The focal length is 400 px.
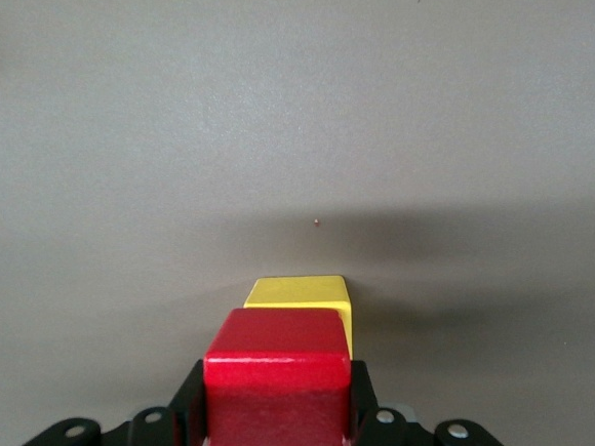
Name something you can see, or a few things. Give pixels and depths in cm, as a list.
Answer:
- yellow block (300, 293): 19.7 cm
- red block (278, 396): 13.4 cm

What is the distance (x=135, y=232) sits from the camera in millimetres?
229

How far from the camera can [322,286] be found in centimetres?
20.7

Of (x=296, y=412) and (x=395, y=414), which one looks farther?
(x=296, y=412)

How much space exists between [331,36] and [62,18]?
0.142 meters

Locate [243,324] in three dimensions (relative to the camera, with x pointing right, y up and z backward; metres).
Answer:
(-0.021, -0.041, -0.158)

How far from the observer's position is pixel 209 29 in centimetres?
21.0

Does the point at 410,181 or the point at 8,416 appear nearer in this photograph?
the point at 410,181

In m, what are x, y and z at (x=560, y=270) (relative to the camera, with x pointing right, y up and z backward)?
(0.150, -0.027, -0.222)

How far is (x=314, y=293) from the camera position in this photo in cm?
19.6

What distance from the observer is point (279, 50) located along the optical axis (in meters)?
0.210

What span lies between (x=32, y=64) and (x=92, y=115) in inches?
1.60

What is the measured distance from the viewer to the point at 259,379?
5.24 inches

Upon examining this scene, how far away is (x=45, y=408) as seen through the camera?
0.248 metres

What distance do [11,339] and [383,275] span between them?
8.96 inches

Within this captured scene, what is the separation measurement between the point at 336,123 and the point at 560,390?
8.18 inches

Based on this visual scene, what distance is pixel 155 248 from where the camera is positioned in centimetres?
23.0

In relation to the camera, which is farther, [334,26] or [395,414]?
[334,26]
